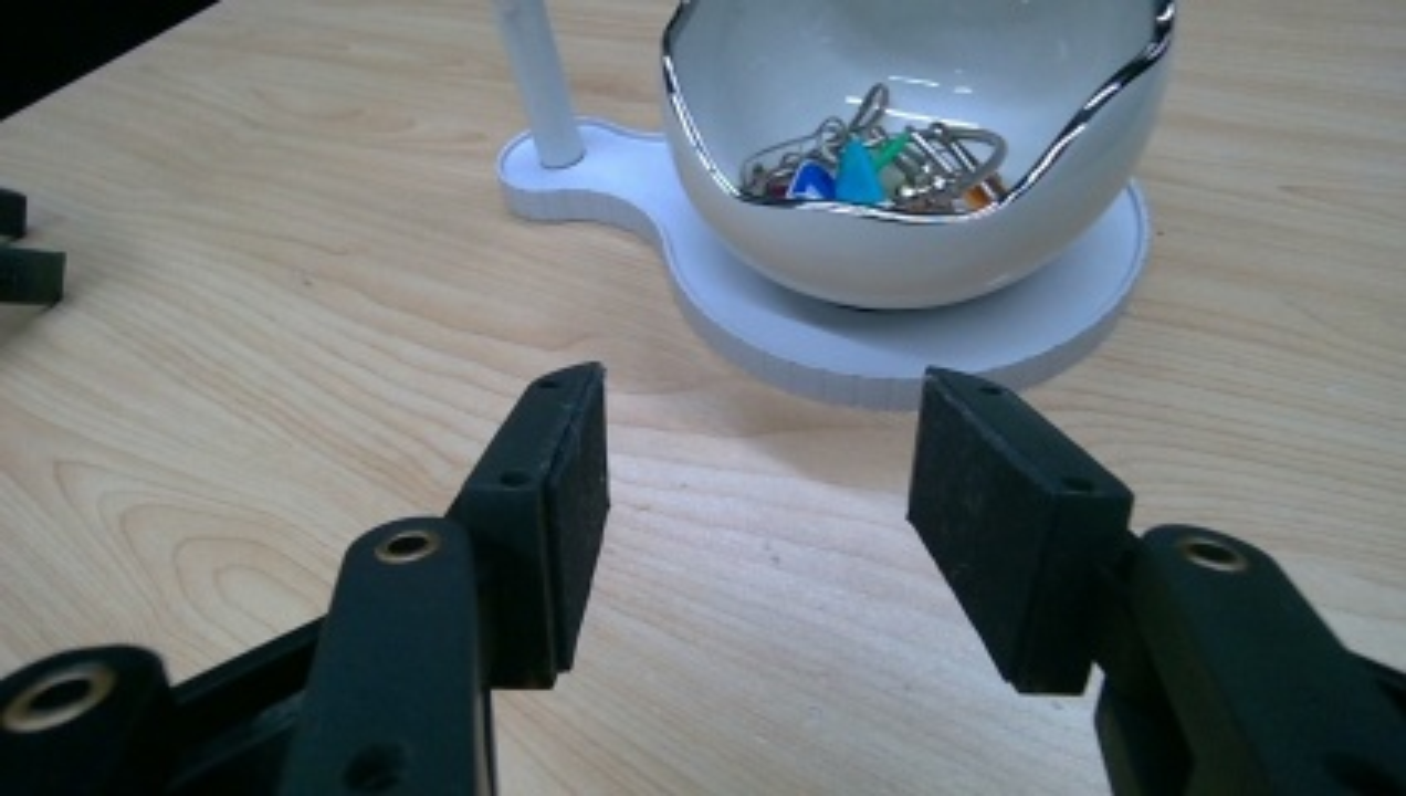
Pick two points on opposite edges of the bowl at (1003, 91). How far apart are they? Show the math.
Real span ≈ 11.9 cm
Opposite edges: (671, 154), (1139, 154)
Span in pixels = 1139 − 671 = 468 px
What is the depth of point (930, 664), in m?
0.17
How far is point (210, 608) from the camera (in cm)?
21.2
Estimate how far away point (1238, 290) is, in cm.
23.3
